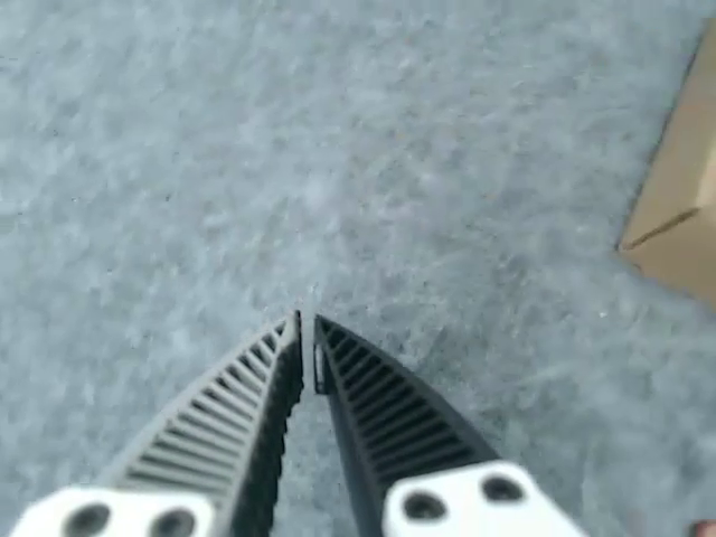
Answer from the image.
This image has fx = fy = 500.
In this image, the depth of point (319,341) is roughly 12.1cm.
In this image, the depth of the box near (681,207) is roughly 16.7cm.
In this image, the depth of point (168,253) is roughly 18.2cm.
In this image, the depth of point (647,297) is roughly 19.6cm.
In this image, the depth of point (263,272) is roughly 18.3cm.
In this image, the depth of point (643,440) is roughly 17.6cm.
